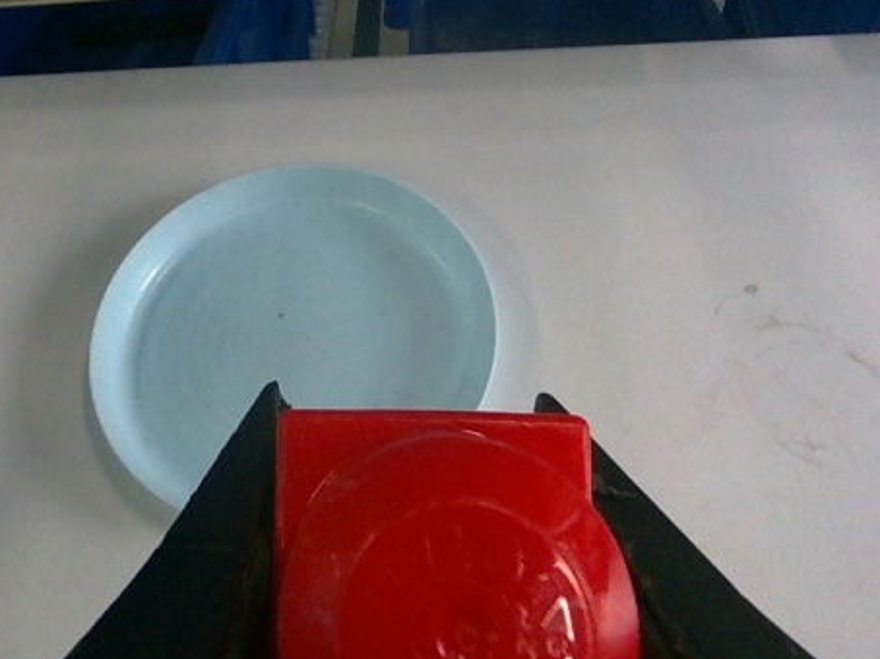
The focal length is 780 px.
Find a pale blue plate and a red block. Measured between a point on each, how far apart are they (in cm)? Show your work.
Pale blue plate: at (293, 320), depth: about 36.2 cm
Red block: at (448, 561), depth: about 6.1 cm
Difference in the image plane: about 3.0 cm
Depth difference = 36.2 - 6.1 = 30.1 cm
Straight-line distance = sqrt(difference in the image plane^2 + depth difference^2) = sqrt(3.0^2 + 30.1^2) = 30.2 cm
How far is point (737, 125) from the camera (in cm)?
41.4
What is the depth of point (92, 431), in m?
0.342
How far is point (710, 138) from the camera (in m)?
0.410
